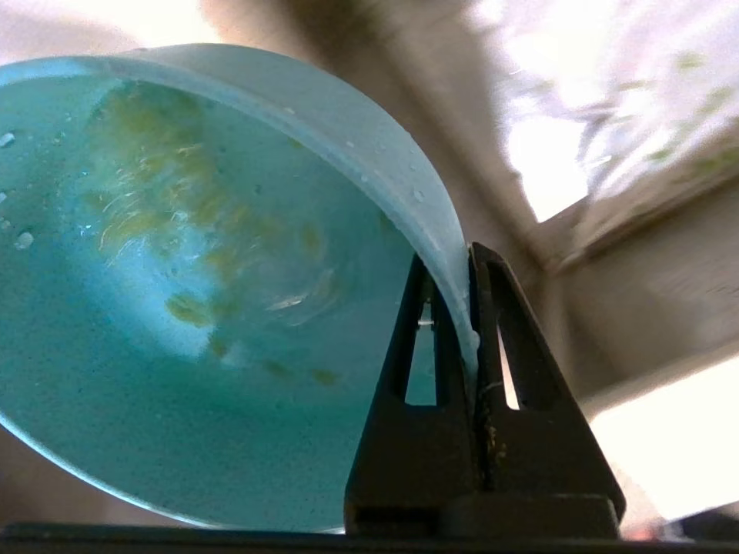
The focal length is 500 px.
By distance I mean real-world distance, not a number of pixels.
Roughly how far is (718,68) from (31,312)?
0.48m

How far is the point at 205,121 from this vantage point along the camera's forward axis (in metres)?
0.13

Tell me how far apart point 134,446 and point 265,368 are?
4.4 cm

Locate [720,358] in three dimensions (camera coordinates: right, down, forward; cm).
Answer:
(21.4, 5.0, 28.2)

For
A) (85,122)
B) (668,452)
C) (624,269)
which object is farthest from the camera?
(624,269)

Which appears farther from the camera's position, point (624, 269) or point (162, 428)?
point (624, 269)

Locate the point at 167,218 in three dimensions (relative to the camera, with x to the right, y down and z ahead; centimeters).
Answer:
(-6.0, -1.8, 15.4)

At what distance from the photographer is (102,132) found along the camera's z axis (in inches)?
5.20

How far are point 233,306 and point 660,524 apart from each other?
361 mm

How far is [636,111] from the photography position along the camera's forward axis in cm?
41.3

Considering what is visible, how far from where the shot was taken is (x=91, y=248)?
0.503ft

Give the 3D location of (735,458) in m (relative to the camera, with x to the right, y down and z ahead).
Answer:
(0.243, 0.121, 0.306)

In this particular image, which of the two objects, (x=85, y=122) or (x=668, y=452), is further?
(x=668, y=452)

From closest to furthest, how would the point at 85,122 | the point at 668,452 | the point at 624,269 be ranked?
1. the point at 85,122
2. the point at 668,452
3. the point at 624,269

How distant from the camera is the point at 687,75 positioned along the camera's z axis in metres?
0.39

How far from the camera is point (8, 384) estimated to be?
13.8 cm

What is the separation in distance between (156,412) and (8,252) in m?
0.06

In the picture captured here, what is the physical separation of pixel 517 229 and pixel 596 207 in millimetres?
79

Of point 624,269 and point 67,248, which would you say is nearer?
point 67,248

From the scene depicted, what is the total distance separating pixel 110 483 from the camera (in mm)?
146

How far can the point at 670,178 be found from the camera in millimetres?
426

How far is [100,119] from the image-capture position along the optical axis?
0.13 meters
